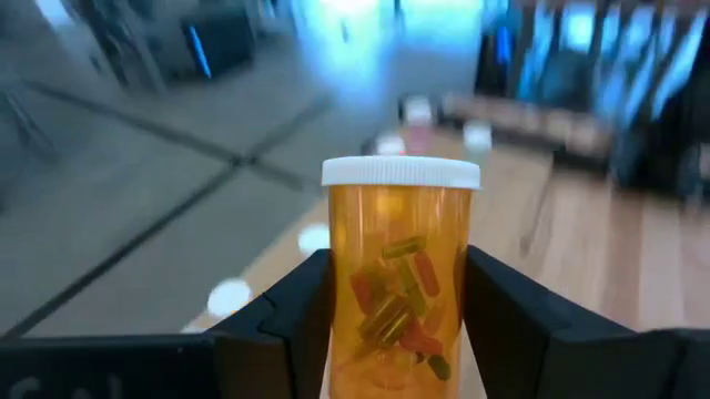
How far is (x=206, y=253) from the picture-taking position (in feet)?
5.301

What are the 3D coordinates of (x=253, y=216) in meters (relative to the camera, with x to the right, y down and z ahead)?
(-0.521, 0.068, 1.777)

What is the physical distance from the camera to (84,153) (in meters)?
2.323

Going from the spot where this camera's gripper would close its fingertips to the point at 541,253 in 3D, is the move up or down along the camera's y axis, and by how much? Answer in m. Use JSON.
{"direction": "down", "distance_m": 0.051}

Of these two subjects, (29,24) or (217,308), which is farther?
(29,24)

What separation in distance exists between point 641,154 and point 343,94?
2.313m

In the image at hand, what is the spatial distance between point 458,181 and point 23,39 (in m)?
5.841

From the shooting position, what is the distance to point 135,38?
2656 millimetres

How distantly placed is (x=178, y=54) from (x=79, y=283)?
7.095 ft

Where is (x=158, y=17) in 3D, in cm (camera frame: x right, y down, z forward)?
(-152.3, -141.1, 269.9)

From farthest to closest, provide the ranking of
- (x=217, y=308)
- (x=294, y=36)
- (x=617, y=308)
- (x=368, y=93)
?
(x=294, y=36)
(x=368, y=93)
(x=617, y=308)
(x=217, y=308)

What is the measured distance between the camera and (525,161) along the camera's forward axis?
65.0 centimetres

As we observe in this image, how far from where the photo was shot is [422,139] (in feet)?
1.337

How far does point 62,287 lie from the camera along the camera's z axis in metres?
1.524

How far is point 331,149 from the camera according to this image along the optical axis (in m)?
2.169

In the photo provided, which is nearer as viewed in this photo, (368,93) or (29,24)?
(368,93)

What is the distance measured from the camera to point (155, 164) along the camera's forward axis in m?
2.173

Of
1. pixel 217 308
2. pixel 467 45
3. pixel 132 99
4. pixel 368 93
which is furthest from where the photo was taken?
pixel 467 45

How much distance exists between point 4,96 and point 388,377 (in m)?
3.031

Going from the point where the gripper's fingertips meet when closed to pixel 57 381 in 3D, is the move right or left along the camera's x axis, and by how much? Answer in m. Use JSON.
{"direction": "left", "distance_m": 0.041}

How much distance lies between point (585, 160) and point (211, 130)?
7.628ft

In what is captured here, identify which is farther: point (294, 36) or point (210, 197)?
point (294, 36)

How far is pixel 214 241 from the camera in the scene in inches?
65.82

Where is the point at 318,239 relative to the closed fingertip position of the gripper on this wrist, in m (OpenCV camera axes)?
(-0.039, 0.007, 0.148)

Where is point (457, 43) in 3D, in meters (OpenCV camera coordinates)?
(0.915, -1.475, 3.311)

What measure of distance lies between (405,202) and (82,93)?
3.875 meters

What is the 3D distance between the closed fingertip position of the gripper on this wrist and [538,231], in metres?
0.490
